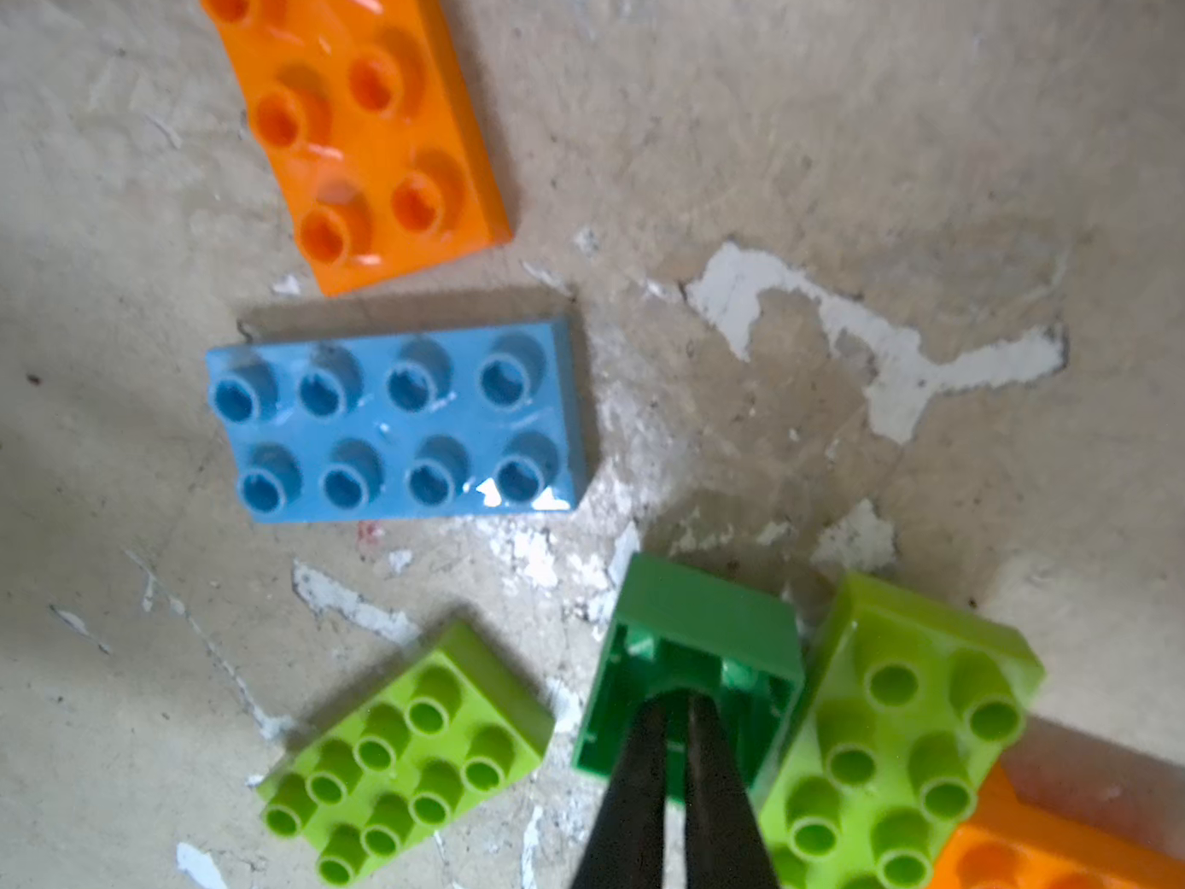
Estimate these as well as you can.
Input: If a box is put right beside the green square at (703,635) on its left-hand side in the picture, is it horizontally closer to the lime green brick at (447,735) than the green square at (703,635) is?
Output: yes
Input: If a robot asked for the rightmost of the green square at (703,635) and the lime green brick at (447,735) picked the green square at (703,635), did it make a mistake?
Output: no
